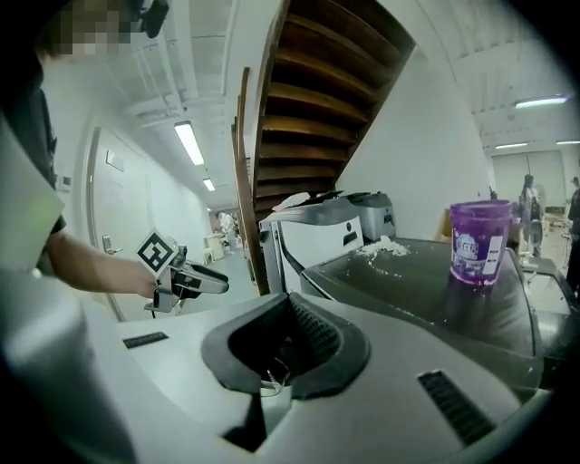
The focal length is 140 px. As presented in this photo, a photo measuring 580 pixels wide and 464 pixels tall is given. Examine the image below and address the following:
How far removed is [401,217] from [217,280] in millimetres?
1600

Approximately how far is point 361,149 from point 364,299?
5.626ft

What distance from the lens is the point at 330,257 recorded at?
655 millimetres

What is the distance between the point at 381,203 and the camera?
41.74 inches

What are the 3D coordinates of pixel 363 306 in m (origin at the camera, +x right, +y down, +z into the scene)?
(0.144, 0.155, 0.230)

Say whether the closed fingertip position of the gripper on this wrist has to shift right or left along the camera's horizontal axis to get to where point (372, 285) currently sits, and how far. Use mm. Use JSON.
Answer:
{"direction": "right", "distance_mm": 203}

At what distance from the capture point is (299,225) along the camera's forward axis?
27.04 inches

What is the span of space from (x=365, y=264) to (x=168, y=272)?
509mm

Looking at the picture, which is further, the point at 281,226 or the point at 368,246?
the point at 281,226

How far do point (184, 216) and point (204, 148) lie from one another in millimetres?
1431

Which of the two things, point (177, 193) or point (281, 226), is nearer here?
point (281, 226)

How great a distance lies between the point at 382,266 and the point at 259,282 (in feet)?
5.377

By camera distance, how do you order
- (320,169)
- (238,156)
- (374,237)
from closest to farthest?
(374,237) → (238,156) → (320,169)

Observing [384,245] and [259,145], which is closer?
[384,245]

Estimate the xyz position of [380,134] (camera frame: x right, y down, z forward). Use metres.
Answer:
(0.950, -0.995, 1.133)

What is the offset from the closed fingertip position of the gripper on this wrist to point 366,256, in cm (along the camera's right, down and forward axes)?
(28.1, 5.0, 34.6)

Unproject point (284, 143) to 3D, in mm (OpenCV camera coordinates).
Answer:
(-65, -854, 1254)

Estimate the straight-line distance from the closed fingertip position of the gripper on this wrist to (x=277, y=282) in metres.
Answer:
0.875

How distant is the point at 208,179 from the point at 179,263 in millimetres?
3632

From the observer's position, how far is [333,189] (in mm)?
2005

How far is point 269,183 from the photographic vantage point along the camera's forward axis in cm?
166.7

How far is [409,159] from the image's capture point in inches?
38.36

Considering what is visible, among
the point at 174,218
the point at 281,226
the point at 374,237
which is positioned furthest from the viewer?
the point at 174,218

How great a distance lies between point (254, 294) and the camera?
1.793 m

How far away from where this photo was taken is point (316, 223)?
2.138 ft

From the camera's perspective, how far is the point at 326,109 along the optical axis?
959 millimetres

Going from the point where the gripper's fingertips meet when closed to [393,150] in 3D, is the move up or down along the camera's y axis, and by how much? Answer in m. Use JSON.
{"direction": "up", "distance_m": 0.830}
